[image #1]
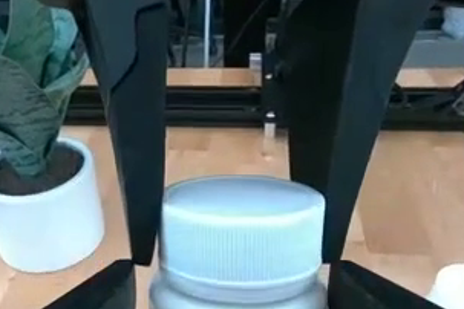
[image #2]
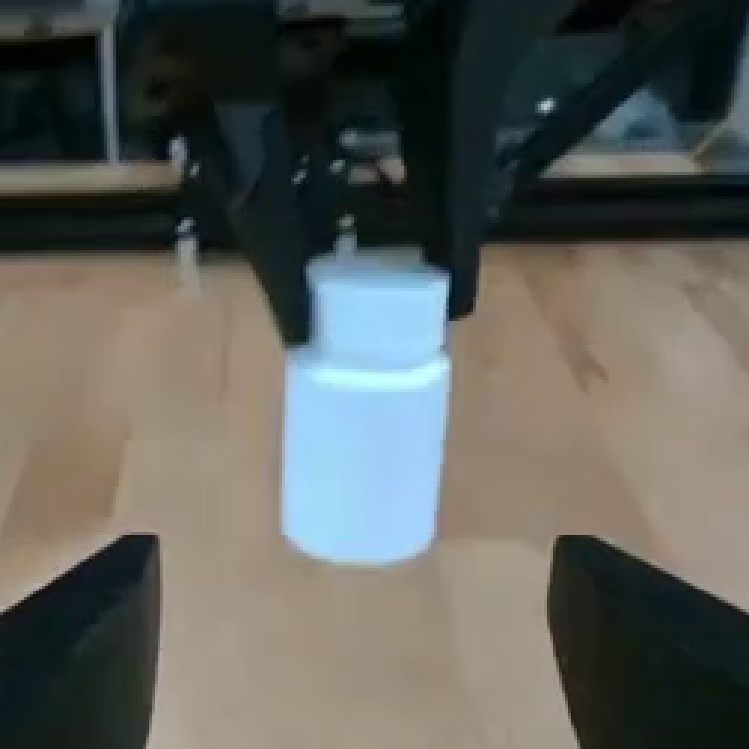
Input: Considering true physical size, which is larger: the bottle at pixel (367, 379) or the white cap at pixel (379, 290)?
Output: The bottle.
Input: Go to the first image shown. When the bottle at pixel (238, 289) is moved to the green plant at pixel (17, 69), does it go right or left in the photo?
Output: Left.
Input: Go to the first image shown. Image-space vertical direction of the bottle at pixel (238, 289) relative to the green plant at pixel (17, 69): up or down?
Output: Down.
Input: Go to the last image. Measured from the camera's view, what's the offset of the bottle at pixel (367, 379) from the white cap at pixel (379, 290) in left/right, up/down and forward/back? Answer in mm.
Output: Left: 2 mm, down: 20 mm and forward: 5 mm.
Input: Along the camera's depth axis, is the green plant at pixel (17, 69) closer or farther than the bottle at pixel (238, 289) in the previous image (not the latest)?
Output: Farther.
